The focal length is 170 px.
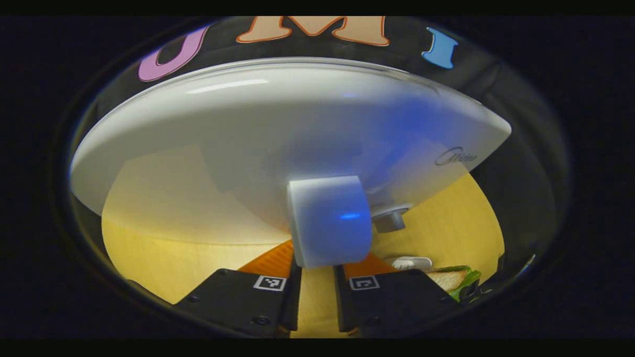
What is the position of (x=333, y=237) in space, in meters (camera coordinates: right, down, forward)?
(0.006, 0.027, 0.063)

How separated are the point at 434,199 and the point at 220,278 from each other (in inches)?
14.96

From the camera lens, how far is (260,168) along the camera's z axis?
0.061 m

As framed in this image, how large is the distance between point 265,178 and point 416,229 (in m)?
0.314

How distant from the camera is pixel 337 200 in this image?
6.5 cm

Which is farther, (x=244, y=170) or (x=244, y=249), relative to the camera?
(x=244, y=249)

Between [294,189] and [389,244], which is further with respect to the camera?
[389,244]

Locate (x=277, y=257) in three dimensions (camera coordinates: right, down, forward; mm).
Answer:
(-29, 65, 107)

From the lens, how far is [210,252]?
0.202 m

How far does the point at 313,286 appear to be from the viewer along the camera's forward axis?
7.68 inches

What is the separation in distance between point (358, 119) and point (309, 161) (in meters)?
0.025

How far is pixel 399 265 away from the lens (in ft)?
0.643

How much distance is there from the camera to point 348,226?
63 mm

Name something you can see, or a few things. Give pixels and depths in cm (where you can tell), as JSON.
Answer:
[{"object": "white microwave", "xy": [255, 129]}, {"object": "door handle", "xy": [326, 219], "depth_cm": 6.3}, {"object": "sandwich", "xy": [452, 277]}, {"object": "round knob", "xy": [390, 219]}]

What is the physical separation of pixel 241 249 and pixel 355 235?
0.711 ft

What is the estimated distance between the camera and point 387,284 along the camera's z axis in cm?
6.4

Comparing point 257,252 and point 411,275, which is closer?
point 411,275

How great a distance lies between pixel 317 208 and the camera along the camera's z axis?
2.49 inches
